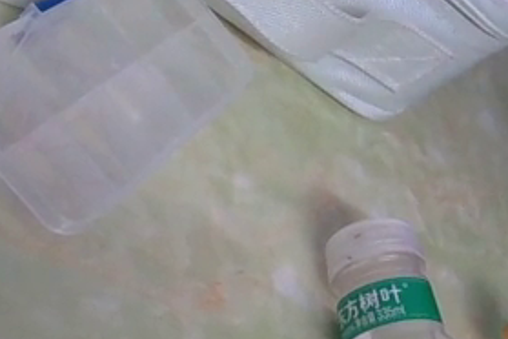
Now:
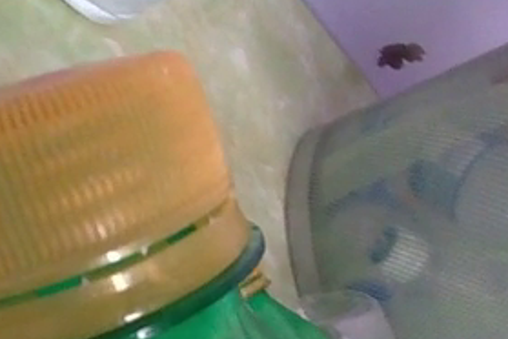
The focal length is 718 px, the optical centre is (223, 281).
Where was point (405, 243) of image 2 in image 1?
out of view
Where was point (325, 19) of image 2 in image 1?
out of view
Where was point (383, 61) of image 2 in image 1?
out of view
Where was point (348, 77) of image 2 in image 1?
out of view
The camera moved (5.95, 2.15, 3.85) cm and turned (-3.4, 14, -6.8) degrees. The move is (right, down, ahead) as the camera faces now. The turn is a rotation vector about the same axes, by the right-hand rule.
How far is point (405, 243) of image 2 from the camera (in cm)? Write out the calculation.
Match in image 1: out of view, so can't triangulate
Estimated depth ≈ 40.9 cm
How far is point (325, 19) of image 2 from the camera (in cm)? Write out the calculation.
Match in image 1: out of view, so can't triangulate
Estimated depth ≈ 60.2 cm
